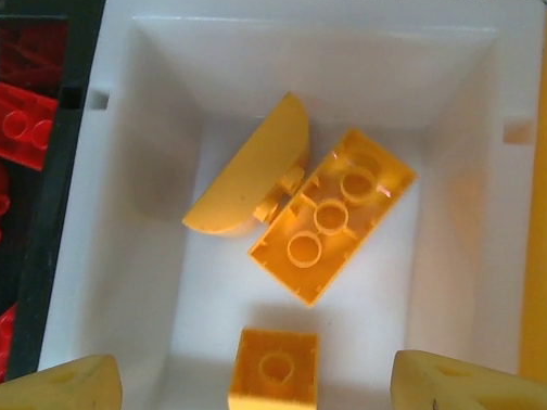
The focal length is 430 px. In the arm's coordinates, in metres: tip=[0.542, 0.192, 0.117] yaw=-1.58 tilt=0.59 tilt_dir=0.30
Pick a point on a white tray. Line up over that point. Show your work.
White tray: at (434, 76)
Going straight down, the gripper lands at: (295, 320)
Error right in the picture ≈ 0.051 m
Error up in the picture ≈ 0.082 m
Picture right, in the arm's axes = (cos(yaw), sin(yaw)) = (cos(-1.58), sin(-1.58)) = (-0.009, -1.000)
Picture up, in the arm's axes = (-sin(yaw), cos(yaw)) = (1.000, -0.009)
Move = error right × picture right + error up × picture up = 0.051 × (-0.009, -1.000) + 0.082 × (1.000, -0.009) = (0.082, -0.052) m
Goal = tip + move = (0.542, 0.192) + (0.082, -0.052) = (0.624, 0.140) m
Length of the move = √(0.082² + (-0.052)²) = 0.097 m
Already lined up (within 0.02 m)? 0.097 ≥ 0.02, so no
